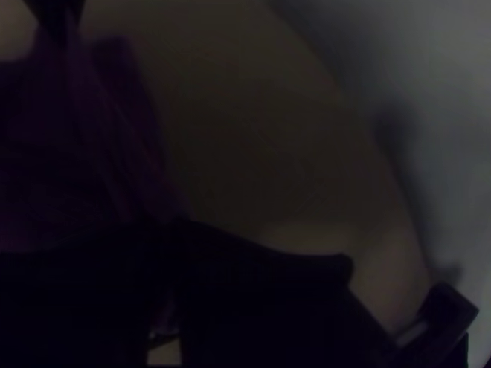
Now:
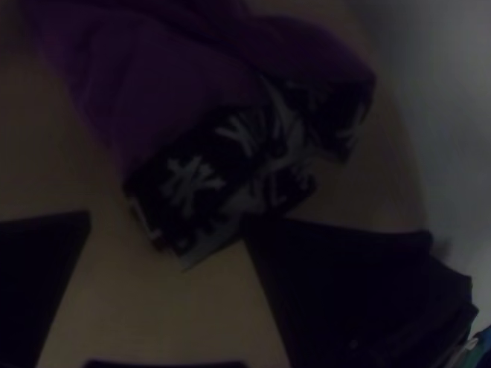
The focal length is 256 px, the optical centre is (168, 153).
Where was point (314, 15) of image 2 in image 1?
[252, 69]
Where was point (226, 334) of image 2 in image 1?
out of view
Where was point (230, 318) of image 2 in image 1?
out of view
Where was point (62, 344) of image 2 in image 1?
out of view
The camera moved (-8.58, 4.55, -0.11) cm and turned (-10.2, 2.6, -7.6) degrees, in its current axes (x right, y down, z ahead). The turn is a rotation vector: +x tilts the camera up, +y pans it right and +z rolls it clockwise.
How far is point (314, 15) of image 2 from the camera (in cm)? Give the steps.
In image 1: (252, 69)
Lens distortion: too large to triangulate
Estimated depth ≈ 24.4 cm
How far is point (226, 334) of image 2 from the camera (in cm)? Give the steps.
In image 1: out of view, so can't triangulate
Estimated depth ≈ 13.9 cm
